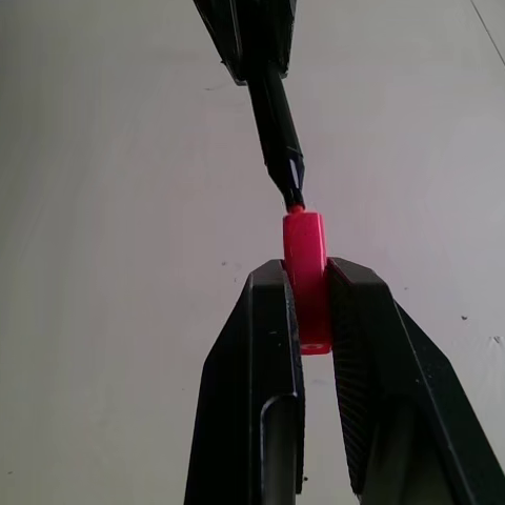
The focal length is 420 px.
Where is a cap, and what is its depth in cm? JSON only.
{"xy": [305, 269], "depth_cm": 9.6}
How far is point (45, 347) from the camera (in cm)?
17.9
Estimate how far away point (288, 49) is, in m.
0.118
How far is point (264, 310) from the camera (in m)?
0.072
